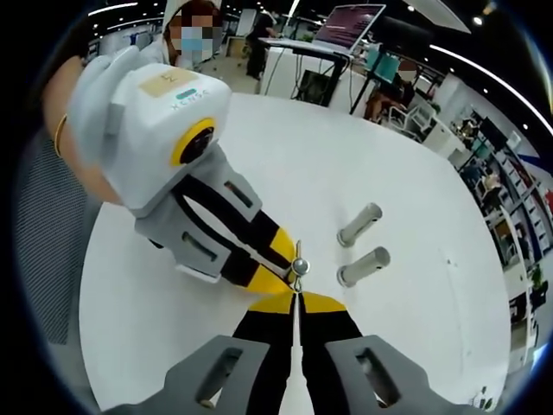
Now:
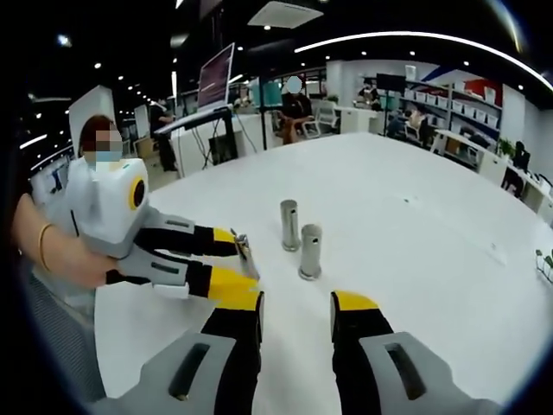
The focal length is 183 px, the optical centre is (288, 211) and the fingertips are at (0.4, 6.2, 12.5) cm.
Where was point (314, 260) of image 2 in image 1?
[360, 276]
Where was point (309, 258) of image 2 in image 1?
[359, 272]
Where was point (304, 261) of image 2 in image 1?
[351, 270]
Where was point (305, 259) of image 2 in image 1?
[354, 270]
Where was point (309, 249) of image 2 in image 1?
[367, 268]
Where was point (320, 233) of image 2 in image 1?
[387, 263]
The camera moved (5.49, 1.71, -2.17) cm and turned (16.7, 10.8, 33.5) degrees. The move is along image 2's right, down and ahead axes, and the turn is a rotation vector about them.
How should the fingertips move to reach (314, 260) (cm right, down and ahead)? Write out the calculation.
In image 1: (360, 276)
Lens distortion: too large to triangulate
Depth ≈ 17.9 cm
Right of the camera ≈ 2.6 cm
Down from the camera ≈ 5.0 cm
Offset = (right, down, depth) - fingertips = (2.6, 5.0, 17.9) - (0.4, 6.2, 12.5) = (2.2, -1.2, 5.4) cm
Between the fingers? no
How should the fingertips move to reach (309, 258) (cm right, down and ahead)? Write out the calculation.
In image 1: (359, 272)
Lens distortion: too large to triangulate
Depth ≈ 17.7 cm
Right of the camera ≈ 2.2 cm
Down from the camera ≈ 4.7 cm
Offset = (right, down, depth) - fingertips = (2.2, 4.7, 17.7) - (0.4, 6.2, 12.5) = (1.8, -1.5, 5.2) cm
Between the fingers? no
